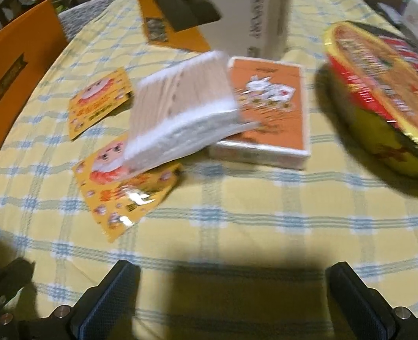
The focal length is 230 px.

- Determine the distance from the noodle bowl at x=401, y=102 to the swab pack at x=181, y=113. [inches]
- 5.1 inches
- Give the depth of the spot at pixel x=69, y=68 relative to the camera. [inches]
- 8.9 inches
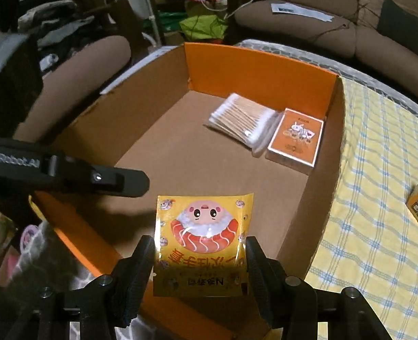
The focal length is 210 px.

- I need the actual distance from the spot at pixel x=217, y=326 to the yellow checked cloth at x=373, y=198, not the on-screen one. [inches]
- 9.0 inches
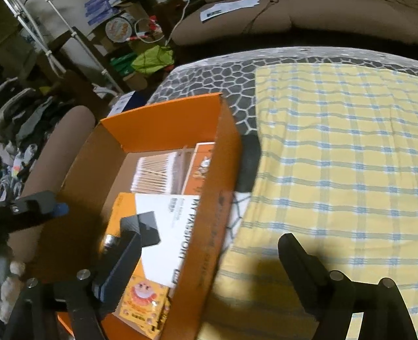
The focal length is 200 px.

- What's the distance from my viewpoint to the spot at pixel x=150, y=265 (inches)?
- 7.3 inches
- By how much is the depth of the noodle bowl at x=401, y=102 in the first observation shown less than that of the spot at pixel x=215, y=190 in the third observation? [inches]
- 3.2 inches
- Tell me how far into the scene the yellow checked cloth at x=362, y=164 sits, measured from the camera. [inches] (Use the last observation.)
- 7.6 inches
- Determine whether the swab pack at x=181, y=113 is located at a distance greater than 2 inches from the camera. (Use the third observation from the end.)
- yes
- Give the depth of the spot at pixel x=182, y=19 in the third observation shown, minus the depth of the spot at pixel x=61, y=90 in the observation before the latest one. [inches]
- 14.2 inches
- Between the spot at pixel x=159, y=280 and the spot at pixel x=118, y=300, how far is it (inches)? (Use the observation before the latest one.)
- 1.9 inches
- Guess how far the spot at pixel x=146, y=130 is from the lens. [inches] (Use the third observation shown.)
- 11.9 inches
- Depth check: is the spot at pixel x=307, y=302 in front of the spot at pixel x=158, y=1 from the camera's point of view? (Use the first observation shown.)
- yes
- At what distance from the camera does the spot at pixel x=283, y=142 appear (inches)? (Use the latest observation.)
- 9.9 inches
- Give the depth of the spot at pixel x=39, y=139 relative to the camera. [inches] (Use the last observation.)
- 24.7 inches
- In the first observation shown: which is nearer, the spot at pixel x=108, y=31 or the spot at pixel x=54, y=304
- the spot at pixel x=54, y=304
